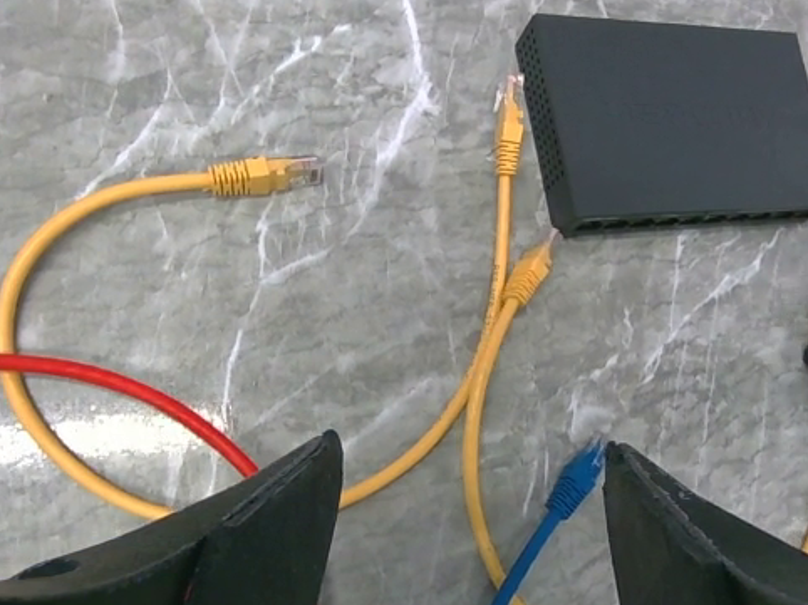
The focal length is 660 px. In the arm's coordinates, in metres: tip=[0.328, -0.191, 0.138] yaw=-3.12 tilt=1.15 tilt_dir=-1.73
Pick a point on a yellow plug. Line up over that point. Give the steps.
Yellow plug: pixel (258, 175)
Where the gripper would land: (373, 484)
Gap right in the picture ≈ -0.054 m
Gap up in the picture ≈ 0.116 m
Picture right, in the arm's axes = (cos(yaw), sin(yaw)) = (cos(-3.12), sin(-3.12)) = (-1.000, -0.022)
Picture up, in the arm's axes = (-sin(yaw), cos(yaw)) = (0.022, -1.000)
Move = gap right × picture right + gap up × picture up = -0.054 × (-1.000, -0.022) + 0.116 × (0.022, -1.000) = (0.057, -0.115) m
Goal = tip + move = (0.328, -0.191) + (0.057, -0.115) = (0.385, -0.306) m
Length of the move = √(0.057² + (-0.115)²) = 0.128 m
Lined up already (within 0.02 m)? 0.128 ≥ 0.02, so no
